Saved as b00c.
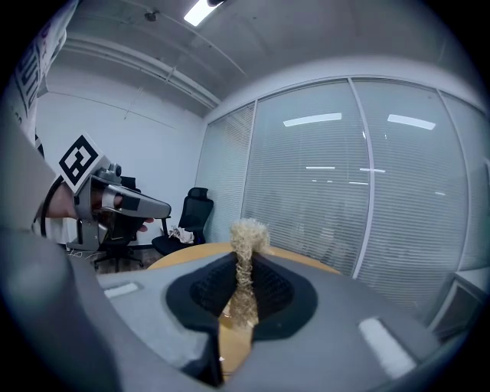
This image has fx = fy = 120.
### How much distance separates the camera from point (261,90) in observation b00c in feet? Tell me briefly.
It's 4.1 feet away.

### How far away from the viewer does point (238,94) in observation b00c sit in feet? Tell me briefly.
About 5.0 feet from the camera.

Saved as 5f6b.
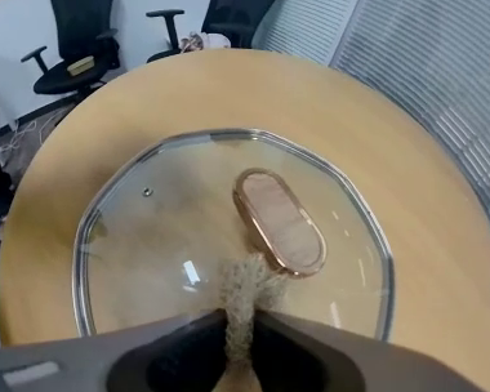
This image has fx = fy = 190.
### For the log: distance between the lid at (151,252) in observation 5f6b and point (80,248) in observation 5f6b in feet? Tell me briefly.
Roughly 0.2 feet in a straight line.

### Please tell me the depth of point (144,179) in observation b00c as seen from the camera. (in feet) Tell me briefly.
Close to 4.7 feet.

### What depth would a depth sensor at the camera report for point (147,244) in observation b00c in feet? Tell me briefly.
Depth: 4.9 feet.

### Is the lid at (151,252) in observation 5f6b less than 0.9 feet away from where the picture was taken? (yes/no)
Yes.

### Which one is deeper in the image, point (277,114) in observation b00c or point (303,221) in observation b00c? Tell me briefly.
My answer is point (277,114) in observation b00c.

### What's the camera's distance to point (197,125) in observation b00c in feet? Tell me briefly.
It's about 6.6 feet away.

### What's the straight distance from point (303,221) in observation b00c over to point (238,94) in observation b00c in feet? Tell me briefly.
I get 6.7 feet.

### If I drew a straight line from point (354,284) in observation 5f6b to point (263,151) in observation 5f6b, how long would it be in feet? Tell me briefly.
Roughly 0.6 feet.

